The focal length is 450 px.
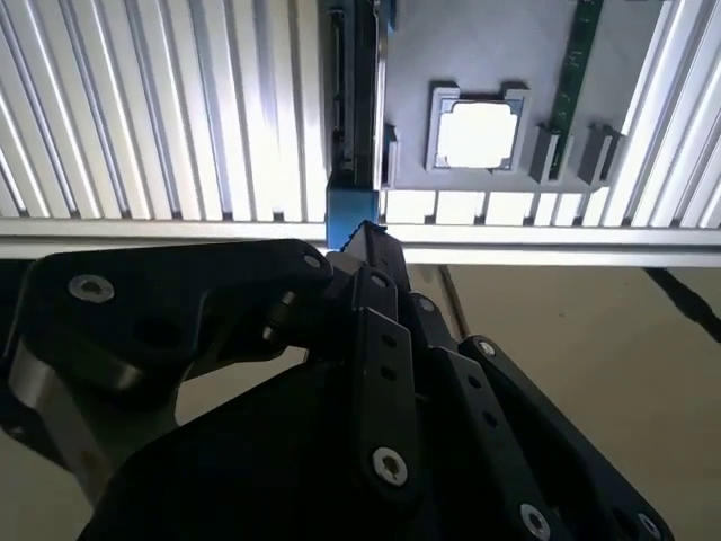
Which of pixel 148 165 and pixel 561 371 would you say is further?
pixel 561 371

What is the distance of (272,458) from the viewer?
67 mm

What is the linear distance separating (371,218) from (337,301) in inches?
2.73

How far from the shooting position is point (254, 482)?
6.2 centimetres

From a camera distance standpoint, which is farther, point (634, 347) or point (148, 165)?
point (634, 347)

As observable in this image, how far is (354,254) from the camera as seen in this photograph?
14.7 centimetres

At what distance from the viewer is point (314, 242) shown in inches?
14.33

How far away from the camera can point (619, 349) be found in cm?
142.8

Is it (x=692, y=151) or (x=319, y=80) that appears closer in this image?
(x=319, y=80)

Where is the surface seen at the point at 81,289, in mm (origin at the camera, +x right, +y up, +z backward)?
(-45, -3, -72)

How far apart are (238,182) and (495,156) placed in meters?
0.187

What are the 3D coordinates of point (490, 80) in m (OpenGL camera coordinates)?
(0.086, 0.122, -0.289)

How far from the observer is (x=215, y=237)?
36.6cm

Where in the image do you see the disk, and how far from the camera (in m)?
[355,102], 0.157 m

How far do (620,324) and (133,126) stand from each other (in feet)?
4.817

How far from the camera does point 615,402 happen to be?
5.067ft

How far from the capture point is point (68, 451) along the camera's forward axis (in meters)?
0.067

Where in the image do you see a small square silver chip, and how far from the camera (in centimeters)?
[480, 132], 29.5 centimeters

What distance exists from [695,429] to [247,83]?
1997mm
